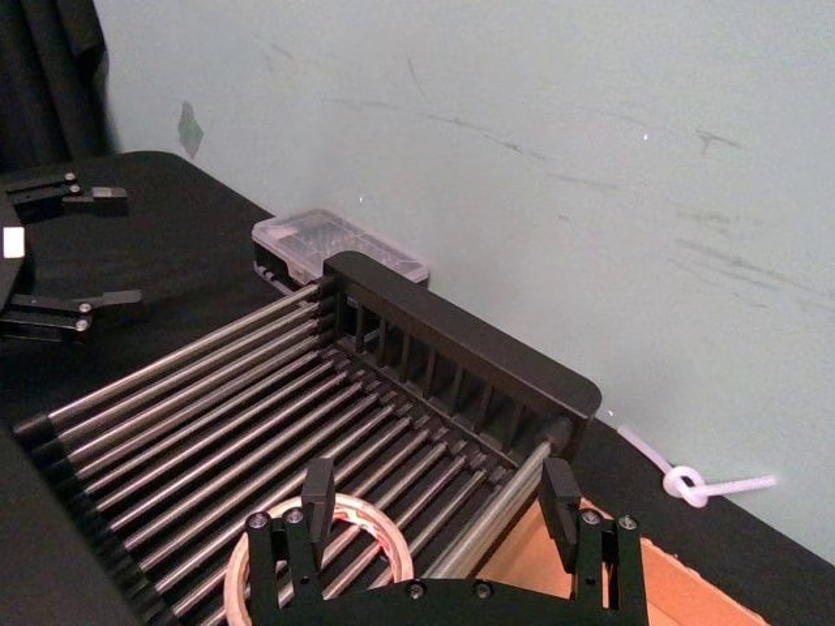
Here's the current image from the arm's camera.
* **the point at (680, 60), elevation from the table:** 247 millimeters
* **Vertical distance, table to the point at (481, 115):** 185 millimeters
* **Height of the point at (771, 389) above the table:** 92 millimeters
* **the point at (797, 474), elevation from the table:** 47 millimeters
